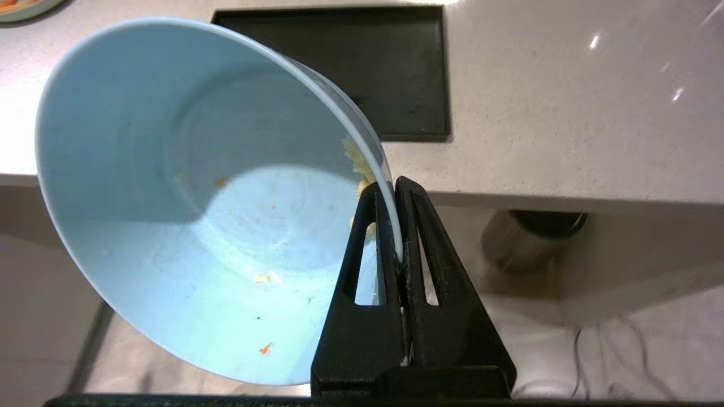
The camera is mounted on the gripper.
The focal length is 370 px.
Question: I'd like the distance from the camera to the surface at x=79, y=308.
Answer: Looks like 109.5 centimetres.

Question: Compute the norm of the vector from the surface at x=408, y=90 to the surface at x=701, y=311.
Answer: Around 125.9 centimetres, point to point.

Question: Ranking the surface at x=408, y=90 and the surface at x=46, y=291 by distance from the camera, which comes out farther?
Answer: It's the surface at x=46, y=291.

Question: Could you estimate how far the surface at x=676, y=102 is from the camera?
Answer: The depth is 45.3 centimetres.

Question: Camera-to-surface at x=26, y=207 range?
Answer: Roughly 91.8 centimetres.

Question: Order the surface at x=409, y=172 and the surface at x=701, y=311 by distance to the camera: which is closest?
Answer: The surface at x=409, y=172 is in front.

